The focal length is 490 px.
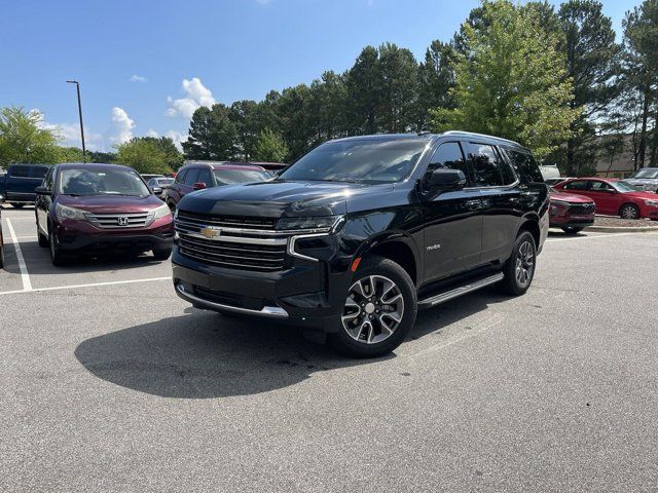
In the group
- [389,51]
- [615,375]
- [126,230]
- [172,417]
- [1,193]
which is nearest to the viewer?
[172,417]

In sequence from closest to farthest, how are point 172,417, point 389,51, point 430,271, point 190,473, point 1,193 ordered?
point 190,473 → point 172,417 → point 430,271 → point 1,193 → point 389,51

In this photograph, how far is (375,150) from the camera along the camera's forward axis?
507cm

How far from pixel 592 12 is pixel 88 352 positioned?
1970 inches

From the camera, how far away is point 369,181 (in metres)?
4.56

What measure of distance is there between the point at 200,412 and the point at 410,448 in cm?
135

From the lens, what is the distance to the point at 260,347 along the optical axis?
4383 millimetres

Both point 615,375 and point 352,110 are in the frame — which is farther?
point 352,110

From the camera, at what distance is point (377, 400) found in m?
3.38

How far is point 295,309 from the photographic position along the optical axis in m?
3.66

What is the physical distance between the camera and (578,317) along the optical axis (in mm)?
5457

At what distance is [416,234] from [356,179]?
79 centimetres

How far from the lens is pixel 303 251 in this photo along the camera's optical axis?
12.1 ft

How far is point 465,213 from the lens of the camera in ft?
16.8

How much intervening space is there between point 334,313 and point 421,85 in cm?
5388

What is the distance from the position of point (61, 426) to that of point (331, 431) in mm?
1629

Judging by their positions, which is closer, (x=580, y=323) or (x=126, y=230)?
(x=580, y=323)

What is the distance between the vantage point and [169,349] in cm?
429

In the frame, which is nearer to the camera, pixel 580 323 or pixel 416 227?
pixel 416 227

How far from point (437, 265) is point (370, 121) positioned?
57.7 meters

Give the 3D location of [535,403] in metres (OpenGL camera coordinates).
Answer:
(1.41, -1.07, -3.37)

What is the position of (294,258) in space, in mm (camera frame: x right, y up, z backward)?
(-256, -88, -3662)

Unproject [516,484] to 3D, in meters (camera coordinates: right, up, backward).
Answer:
(0.94, -1.19, -2.47)
